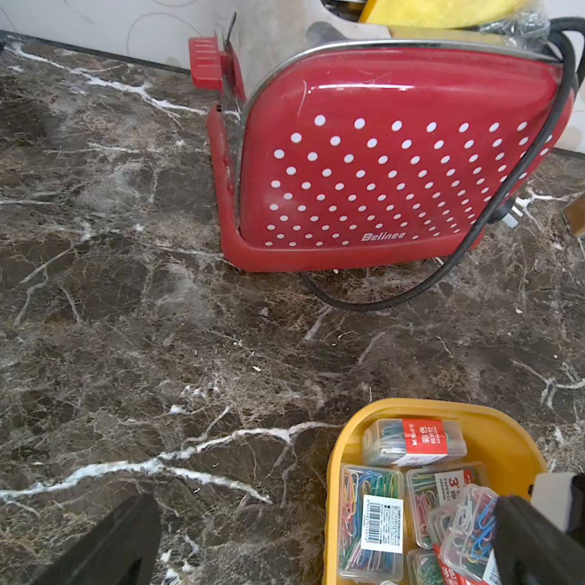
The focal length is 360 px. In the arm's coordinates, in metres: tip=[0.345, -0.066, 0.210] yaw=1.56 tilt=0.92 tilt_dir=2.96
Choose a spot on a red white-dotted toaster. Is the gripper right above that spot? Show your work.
Red white-dotted toaster: at (393, 167)
Going straight down, the gripper lands at: (268, 494)
Offset right in the picture ≈ 0.063 m
Offset up in the picture ≈ 0.190 m
Picture right, in the arm's axes = (cos(yaw), sin(yaw)) = (cos(1.56), sin(1.56)) = (0.011, 1.000)
Picture up, in the arm's axes = (-sin(yaw), cos(yaw)) = (-1.000, 0.011)
Move = offset right × picture right + offset up × picture up = 0.063 × (0.011, 1.000) + 0.190 × (-1.000, 0.011) = (-0.189, 0.065) m
Goal = tip + move = (0.345, -0.066) + (-0.189, 0.065) = (0.156, -0.001) m
Length of the move = √((-0.189)² + 0.065²) = 0.200 m
Lined up (within 0.02 m)? 0.200 ≥ 0.02, so no
